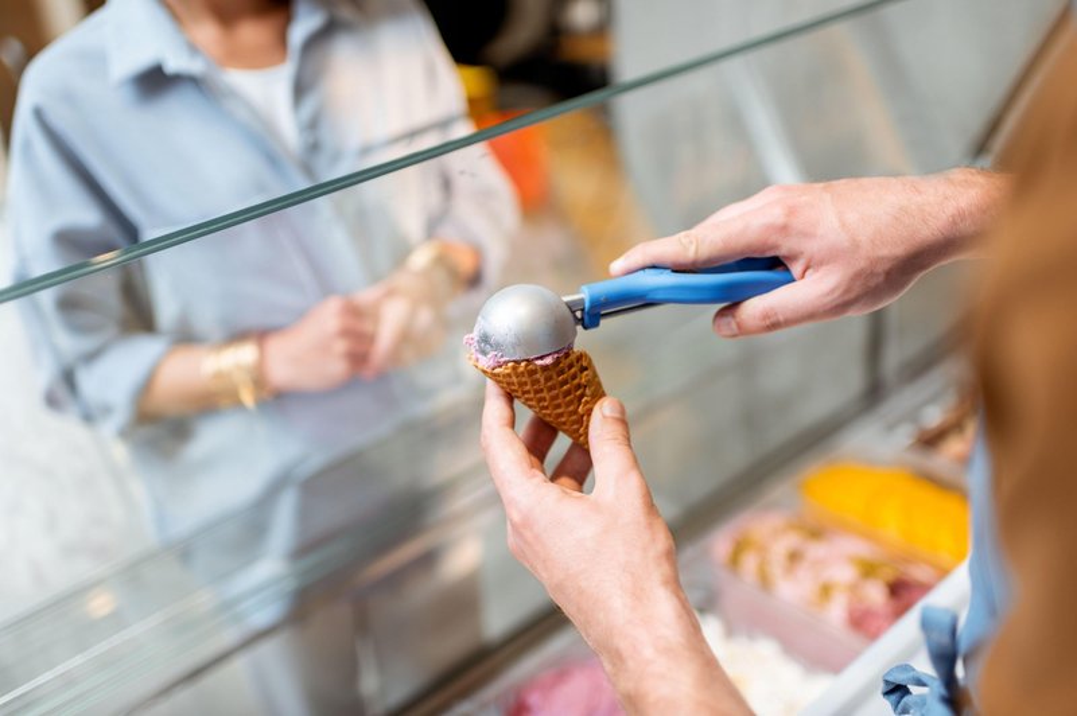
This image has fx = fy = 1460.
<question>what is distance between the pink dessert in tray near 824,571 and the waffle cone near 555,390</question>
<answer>19.7in</answer>
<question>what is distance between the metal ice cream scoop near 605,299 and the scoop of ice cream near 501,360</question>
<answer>2.8in</answer>
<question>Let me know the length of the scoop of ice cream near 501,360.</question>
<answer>2.2in</answer>
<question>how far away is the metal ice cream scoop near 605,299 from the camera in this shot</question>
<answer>33.6in</answer>
